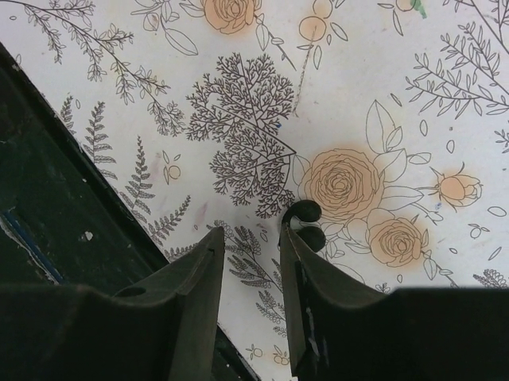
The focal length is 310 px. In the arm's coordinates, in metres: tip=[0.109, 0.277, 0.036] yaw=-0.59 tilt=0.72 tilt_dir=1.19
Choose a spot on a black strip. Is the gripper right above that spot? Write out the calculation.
Black strip: pixel (308, 211)
Spot straight below the gripper: (260, 221)
Gap right in the picture ≈ 0.026 m
Gap up in the picture ≈ 0.008 m
Picture right, in the arm's axes = (cos(yaw), sin(yaw)) = (cos(-0.59), sin(-0.59)) = (0.831, -0.556)
Picture up, in the arm's axes = (-sin(yaw), cos(yaw)) = (0.556, 0.831)
Move = gap right × picture right + gap up × picture up = 0.026 × (0.831, -0.556) + 0.008 × (0.556, 0.831) = (0.026, -0.008) m
New position = tip + move = (0.109, 0.277) + (0.026, -0.008) = (0.135, 0.269) m
Distance to move = √(0.026² + (-0.008)²) = 0.027 m
Lined up (within 0.02 m)? 0.027 ≥ 0.02, so no
